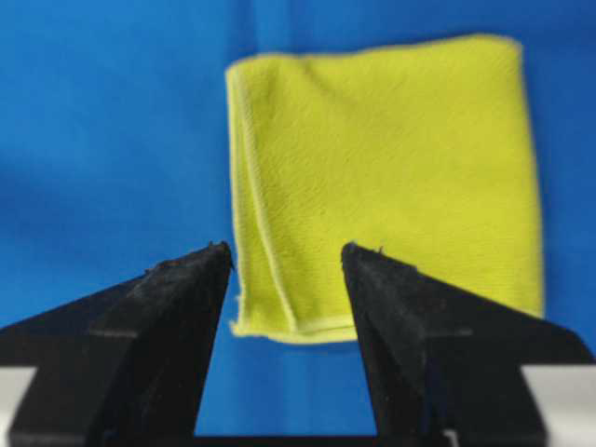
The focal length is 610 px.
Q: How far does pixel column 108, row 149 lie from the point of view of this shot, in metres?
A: 0.337 m
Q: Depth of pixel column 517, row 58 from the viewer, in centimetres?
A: 32.5 cm
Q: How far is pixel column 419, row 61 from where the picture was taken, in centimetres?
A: 33.1 cm
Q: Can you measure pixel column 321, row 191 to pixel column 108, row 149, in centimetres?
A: 12.3 cm
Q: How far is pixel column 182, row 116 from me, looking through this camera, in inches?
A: 13.3 in
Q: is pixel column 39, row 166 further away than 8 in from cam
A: Yes
